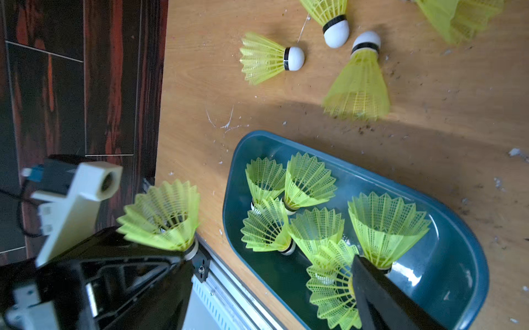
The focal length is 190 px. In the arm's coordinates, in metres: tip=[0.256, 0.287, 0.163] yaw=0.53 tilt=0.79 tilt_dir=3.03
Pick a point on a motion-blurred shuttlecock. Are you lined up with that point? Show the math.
Motion-blurred shuttlecock: at (326, 10)
Where the gripper would land, going straight down: (350, 208)
Error right in the image ≈ -0.022 m
Error up in the image ≈ 0.208 m
Image right, in the arm's axes = (cos(yaw), sin(yaw)) = (cos(0.53), sin(0.53)) = (0.863, 0.506)
Image up, in the arm's axes = (-sin(yaw), cos(yaw)) = (-0.506, 0.863)
Move = error right · image right + error up · image up = -0.022 · (0.863, 0.506) + 0.208 · (-0.506, 0.863) = (-0.124, 0.168) m
Target = tip + move = (0.256, 0.287) + (-0.124, 0.168) = (0.132, 0.455) m
Distance to move = √((-0.124)² + 0.168²) = 0.209 m
Lined up (within 0.02 m)? 0.209 ≥ 0.02, so no
